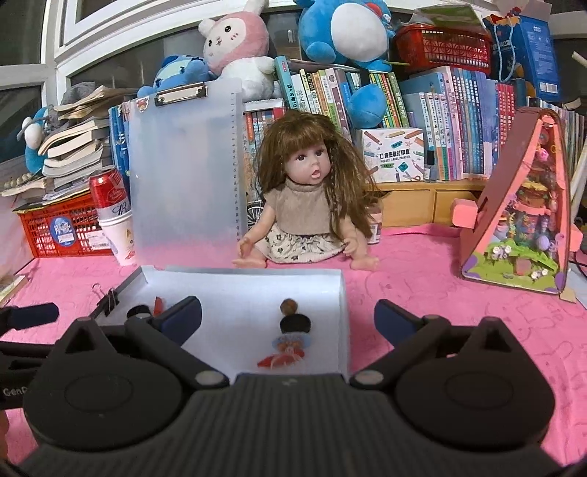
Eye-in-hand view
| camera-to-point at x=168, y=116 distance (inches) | 16.3 |
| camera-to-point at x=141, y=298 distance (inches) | 13.6 |
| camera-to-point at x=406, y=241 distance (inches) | 17.7 |
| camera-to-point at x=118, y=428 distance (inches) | 1.4 |
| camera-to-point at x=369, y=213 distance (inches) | 16.2 |
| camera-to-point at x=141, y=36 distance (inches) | 19.9 |
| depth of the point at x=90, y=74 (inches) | 22.3 |
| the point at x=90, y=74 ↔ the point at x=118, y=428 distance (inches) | 37.5 |
